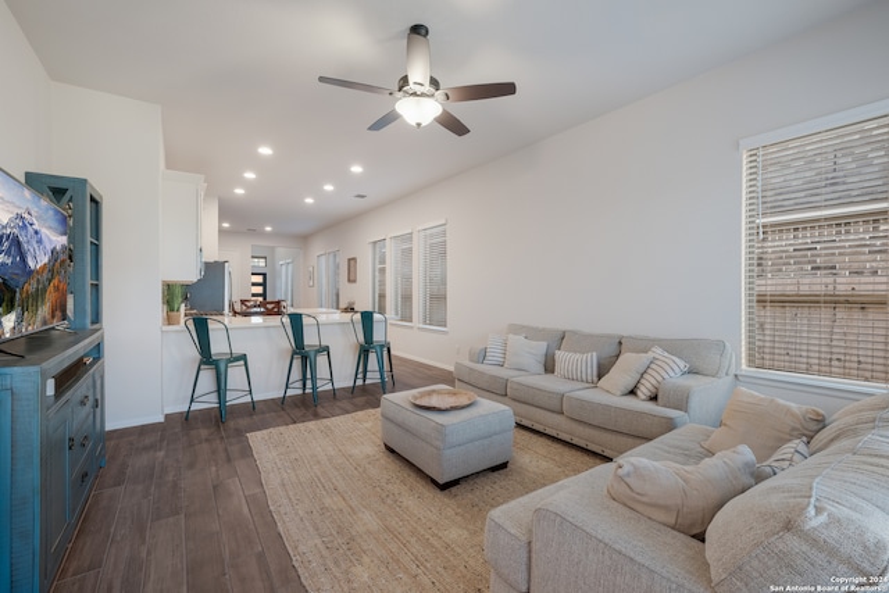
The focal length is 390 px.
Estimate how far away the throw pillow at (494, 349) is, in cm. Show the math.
Endpoints: (494, 333), (494, 365)
Real size ~ 34.5 cm
Size in the image = 365 - 333 = 32 px
Depth = focal length * real size / size in the image = 390 * 34.5 / 32 = 420.5 cm
